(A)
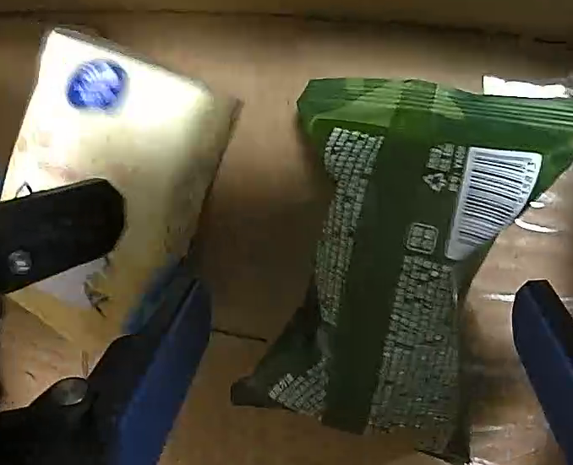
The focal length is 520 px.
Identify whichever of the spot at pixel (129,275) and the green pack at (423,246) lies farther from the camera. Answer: the spot at pixel (129,275)
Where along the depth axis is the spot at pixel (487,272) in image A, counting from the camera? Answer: ~6.3 in
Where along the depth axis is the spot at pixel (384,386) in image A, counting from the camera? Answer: ~5.0 in
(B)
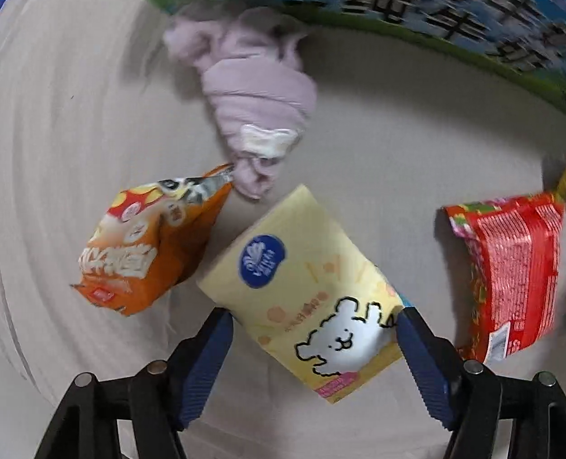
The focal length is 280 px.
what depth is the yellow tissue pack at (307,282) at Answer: ~3.9 in
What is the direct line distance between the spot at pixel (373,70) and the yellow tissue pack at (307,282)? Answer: ~3.8 in
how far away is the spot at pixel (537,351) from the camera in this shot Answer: ~4.3 in
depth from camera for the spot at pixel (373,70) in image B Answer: ~4.1 in
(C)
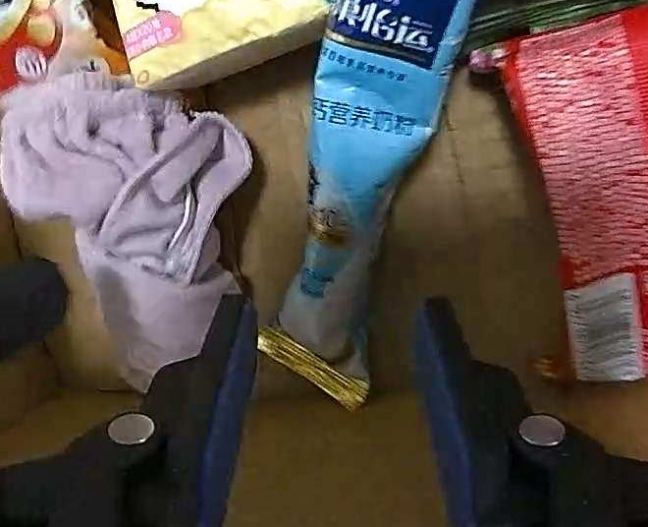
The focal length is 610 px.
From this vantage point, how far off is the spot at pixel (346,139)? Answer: ~5.7 in
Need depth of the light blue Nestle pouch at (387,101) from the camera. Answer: ~5.5 in
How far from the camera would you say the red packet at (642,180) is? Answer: ~4.9 in
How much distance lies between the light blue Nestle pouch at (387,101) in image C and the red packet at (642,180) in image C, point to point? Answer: ~2.5 in
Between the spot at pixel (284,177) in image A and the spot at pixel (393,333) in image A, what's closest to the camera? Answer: the spot at pixel (393,333) in image A
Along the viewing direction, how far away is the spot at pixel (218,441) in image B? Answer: ~6.1 in
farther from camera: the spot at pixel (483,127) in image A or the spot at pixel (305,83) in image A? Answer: the spot at pixel (305,83) in image A
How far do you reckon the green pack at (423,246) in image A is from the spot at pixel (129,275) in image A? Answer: ~3.3 in
